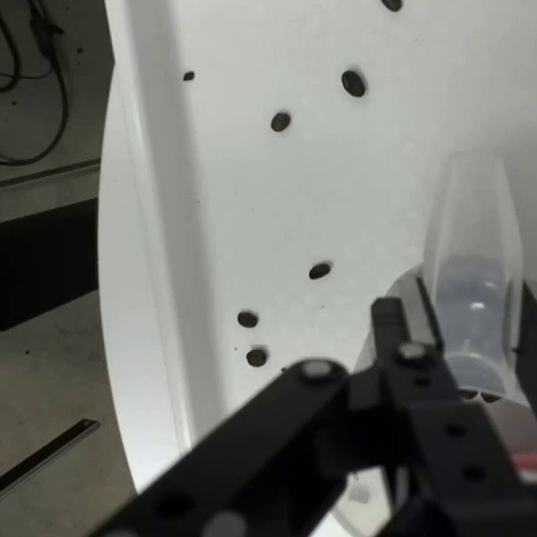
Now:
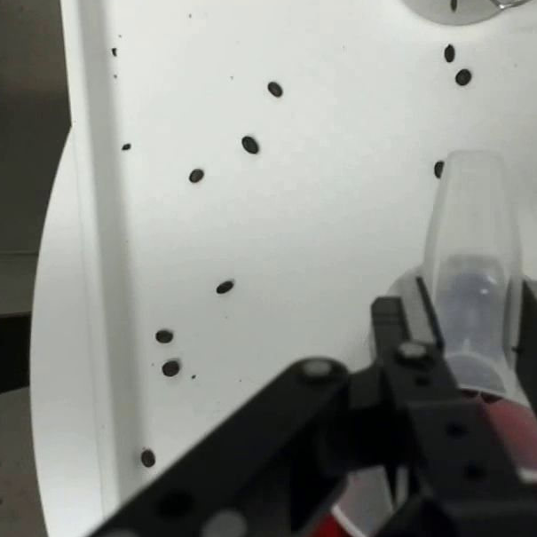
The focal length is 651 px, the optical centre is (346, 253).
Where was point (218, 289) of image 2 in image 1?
[311, 273]
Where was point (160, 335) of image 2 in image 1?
[243, 318]
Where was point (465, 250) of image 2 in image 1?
moved
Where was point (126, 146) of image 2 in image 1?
[188, 74]
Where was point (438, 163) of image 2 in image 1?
out of view
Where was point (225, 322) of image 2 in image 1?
[319, 310]
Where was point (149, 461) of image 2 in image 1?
hidden
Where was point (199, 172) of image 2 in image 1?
[284, 118]
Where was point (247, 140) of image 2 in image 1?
[348, 75]
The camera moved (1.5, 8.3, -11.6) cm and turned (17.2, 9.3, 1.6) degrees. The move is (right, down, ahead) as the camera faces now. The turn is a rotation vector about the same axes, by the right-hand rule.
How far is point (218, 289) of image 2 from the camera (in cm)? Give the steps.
Match in image 1: (311, 273)
Lens distortion: small
With the camera's turn undone = (311, 273) rotated by (-17.2, -9.3, -1.6) degrees = (201, 483)
Parallax in y = 483 - 289 = 194 px
Pixels from centre = 483 - 253 = 230 px
Depth = (focal length * move down - pixels from centre * move ahead) / parallax = (651 * 8.3 - 230 * (-11.6)) / 194 = (5403.3 - (-2668)) / 194 = 8071.3 / 194 = 41.6 cm
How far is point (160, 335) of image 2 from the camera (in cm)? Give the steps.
Match in image 1: (243, 318)
Lens distortion: small
With the camera's turn undone = (243, 318) rotated by (-17.2, -9.3, -1.6) degrees = (122, 541)
Parallax in y = 541 - 335 = 206 px
Pixels from centre = 541 - 253 = 288 px
Depth = (focal length * move down - pixels from centre * move ahead) / parallax = (651 * 8.3 - 288 * (-11.6)) / 206 = (5403.3 - (-3340.8)) / 206 = 8744.1 / 206 = 42.4 cm
